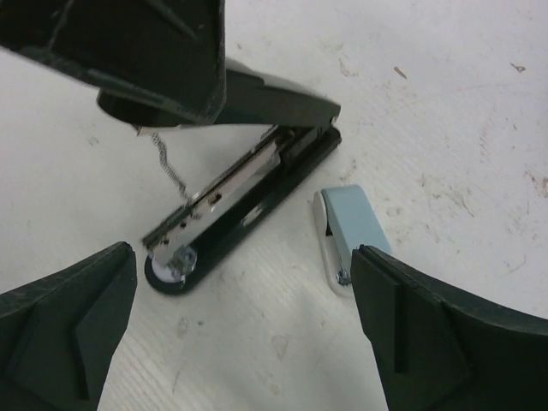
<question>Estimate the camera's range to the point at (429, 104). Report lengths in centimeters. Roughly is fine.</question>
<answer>28 cm</answer>
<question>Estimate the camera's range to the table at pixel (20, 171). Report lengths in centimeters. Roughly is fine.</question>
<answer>24 cm</answer>
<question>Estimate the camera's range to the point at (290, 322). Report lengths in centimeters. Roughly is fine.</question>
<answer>22 cm</answer>
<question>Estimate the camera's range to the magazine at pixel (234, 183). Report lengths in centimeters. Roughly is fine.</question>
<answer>23 cm</answer>
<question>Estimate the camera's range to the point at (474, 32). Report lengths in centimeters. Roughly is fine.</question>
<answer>30 cm</answer>
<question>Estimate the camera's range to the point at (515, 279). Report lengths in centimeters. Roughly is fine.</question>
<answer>24 cm</answer>
